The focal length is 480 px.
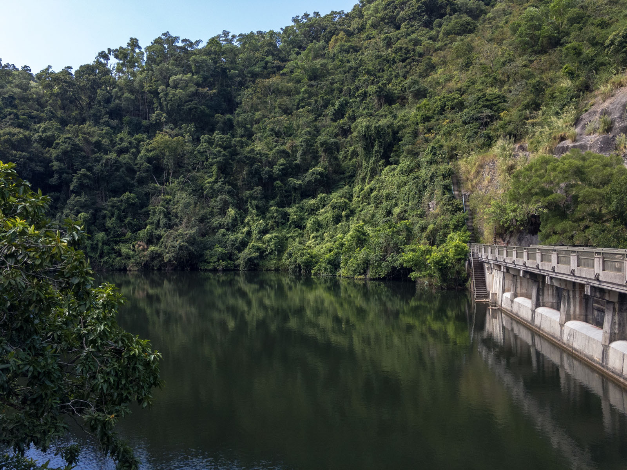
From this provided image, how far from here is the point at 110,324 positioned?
320 inches

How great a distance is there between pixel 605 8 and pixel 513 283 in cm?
4032

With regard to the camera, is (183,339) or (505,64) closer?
(183,339)

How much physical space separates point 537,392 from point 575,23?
51.6 meters

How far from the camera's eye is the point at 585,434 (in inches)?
494

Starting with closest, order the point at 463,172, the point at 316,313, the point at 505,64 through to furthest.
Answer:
the point at 316,313, the point at 463,172, the point at 505,64

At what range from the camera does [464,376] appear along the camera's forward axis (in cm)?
1797

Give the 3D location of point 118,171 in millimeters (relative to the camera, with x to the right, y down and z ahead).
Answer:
(-28962, -9479, 71500)

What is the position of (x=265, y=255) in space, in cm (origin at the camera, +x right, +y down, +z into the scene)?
(-636, 267, 6366)

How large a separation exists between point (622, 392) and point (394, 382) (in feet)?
23.3

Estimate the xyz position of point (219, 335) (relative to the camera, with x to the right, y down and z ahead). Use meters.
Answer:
(-5.12, 5.48, 26.20)

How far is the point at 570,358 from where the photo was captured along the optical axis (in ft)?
62.5

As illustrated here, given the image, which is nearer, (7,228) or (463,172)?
(7,228)

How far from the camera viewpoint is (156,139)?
74.4 metres

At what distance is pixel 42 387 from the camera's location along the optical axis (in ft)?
23.6

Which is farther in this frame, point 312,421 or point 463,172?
point 463,172

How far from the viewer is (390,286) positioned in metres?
43.8

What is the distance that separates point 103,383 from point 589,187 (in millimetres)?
24593

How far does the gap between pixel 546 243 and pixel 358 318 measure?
11.6 metres

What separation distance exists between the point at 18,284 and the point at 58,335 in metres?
1.37

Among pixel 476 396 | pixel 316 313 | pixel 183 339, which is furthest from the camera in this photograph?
pixel 316 313

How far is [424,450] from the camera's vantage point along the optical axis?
468 inches

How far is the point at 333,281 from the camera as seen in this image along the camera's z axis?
49.7 meters
